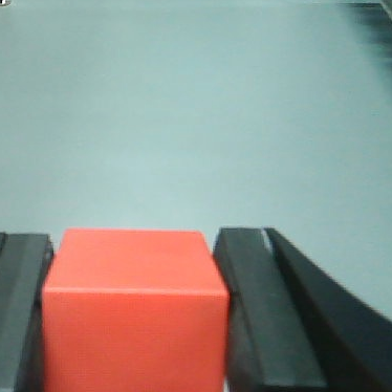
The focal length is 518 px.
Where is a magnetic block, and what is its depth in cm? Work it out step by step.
Position in the image: (135, 309)
Opposite edges: (42, 310), (228, 310)
Size in pixels = 228 − 42 = 186 px
True size ≈ 3.5 cm
Depth = focal length × true size / size in pixels = 518 × 3.5 / 186 = 9.7 cm
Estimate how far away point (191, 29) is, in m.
2.209
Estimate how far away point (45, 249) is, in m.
0.109
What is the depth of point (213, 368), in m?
0.100
